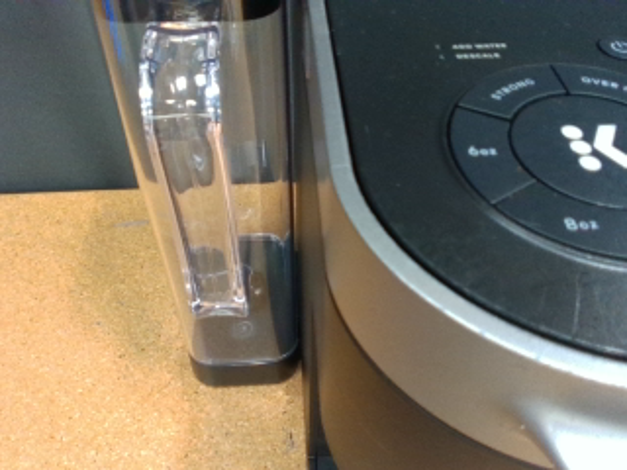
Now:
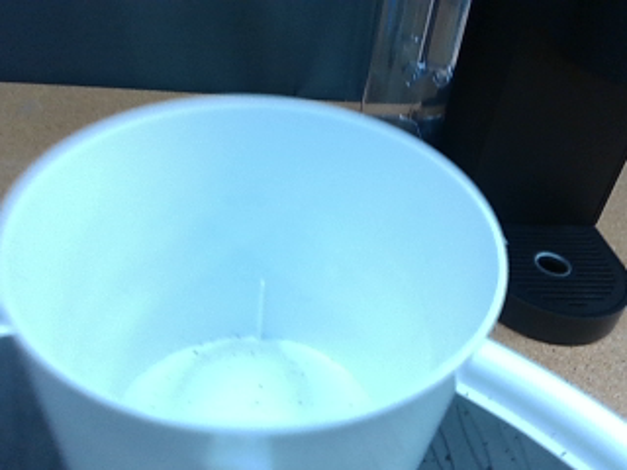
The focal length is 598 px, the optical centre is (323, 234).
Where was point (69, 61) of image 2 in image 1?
out of view
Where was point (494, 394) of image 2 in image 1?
out of view
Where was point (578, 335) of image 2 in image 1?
out of view
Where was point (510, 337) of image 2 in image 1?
out of view
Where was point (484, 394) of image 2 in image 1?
out of view
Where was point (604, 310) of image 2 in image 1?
out of view
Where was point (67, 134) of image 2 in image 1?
out of view
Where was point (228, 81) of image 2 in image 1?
[77, 174]
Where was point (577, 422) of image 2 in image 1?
out of view
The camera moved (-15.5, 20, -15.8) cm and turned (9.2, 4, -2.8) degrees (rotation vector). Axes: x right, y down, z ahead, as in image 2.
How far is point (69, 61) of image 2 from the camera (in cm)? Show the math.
Same point in image 1: out of view, so can't triangulate
Depth ≈ 66.7 cm
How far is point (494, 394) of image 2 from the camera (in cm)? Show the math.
Same point in image 1: out of view, so can't triangulate
Depth ≈ 16.2 cm
